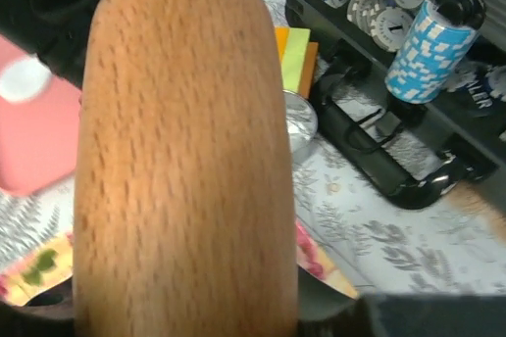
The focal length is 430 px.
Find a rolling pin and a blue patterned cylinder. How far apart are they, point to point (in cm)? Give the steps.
Rolling pin: pixel (184, 237), depth ≈ 5.3 cm
Blue patterned cylinder: pixel (438, 41), depth ≈ 27.0 cm
Difference across the image ≈ 18.1 cm
Depth difference = 27.0 - 5.3 = 21.7 cm
Distance = sqrt(difference across the image^2 + depth difference^2) = sqrt(18.1^2 + 21.7^2) = 28.3 cm
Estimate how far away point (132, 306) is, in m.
0.051
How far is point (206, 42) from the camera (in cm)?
6.4
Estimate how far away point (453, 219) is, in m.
0.325
